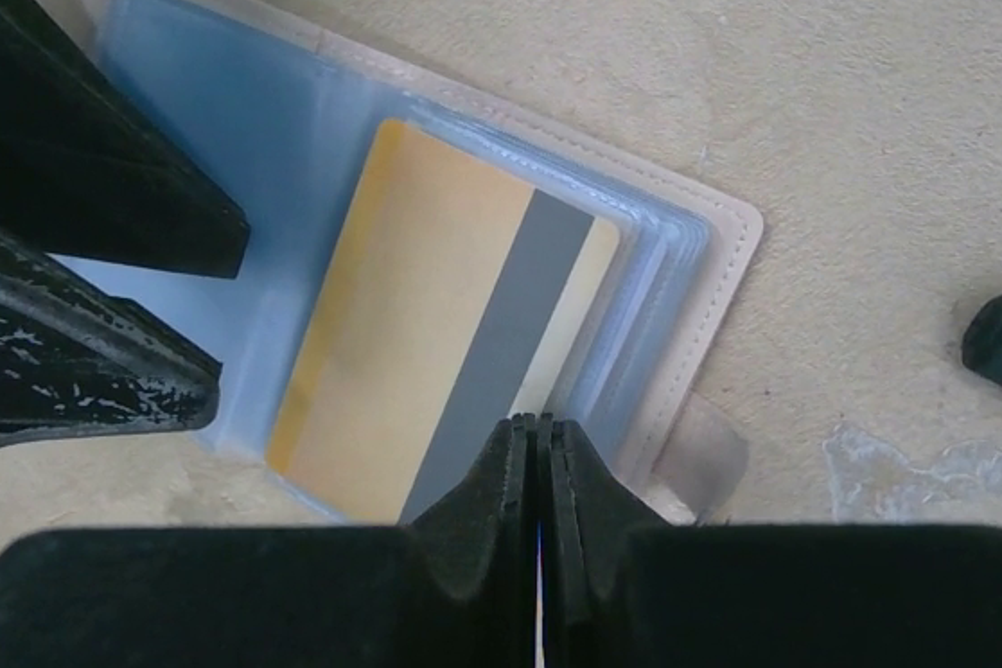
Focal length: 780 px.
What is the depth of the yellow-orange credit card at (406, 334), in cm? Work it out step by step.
True size ≈ 5.3 cm
Edge pixels: (321, 293), (544, 400)
Size in pixels = sqrt((544 - 321)^2 + (400 - 293)^2) = 247 px
Depth = focal length * true size / size in pixels = 780 * 5.3 / 247 = 16.7 cm
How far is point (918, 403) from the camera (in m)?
0.162
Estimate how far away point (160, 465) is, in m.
0.203
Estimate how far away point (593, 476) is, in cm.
10.5
